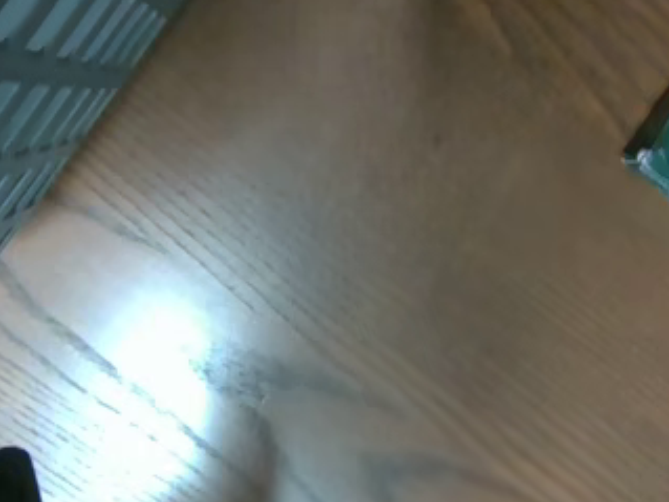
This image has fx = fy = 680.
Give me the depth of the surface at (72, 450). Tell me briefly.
The estimated depth of the surface at (72, 450) from the camera is 0.366 m.
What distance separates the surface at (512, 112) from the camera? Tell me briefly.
From where the picture was taken, the surface at (512, 112) is about 0.341 m away.
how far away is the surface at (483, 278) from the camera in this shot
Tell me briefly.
Measured from the camera, the surface at (483, 278) is 0.353 m away.
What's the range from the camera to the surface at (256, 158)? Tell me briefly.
The distance from the camera to the surface at (256, 158) is 0.343 m.
